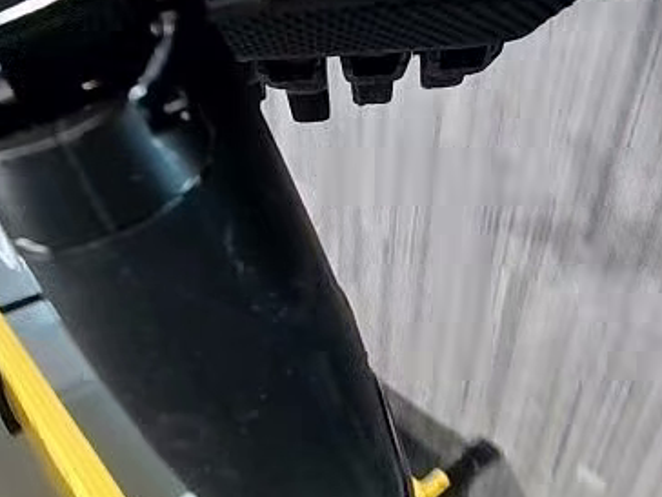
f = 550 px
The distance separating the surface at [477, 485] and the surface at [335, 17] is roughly 110.8 cm.
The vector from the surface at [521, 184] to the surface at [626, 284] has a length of 18.7 cm.
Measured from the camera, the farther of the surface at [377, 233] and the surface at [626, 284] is the surface at [377, 233].
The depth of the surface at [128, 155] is 5.6 cm.
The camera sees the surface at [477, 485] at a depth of 103.3 cm.
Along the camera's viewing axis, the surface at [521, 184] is 77.7 cm out.
